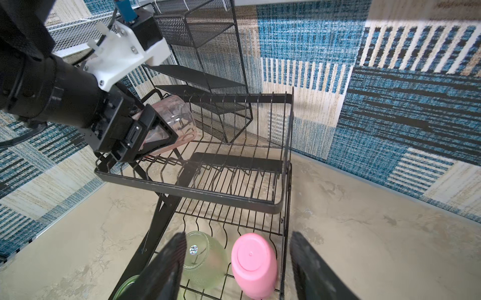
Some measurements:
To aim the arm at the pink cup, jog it 1.0 inches right and 6.1 inches down.
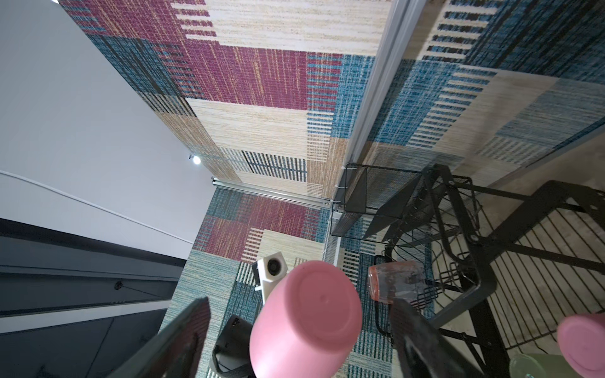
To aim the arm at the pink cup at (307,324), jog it 0.3 inches right and 2.2 inches down.
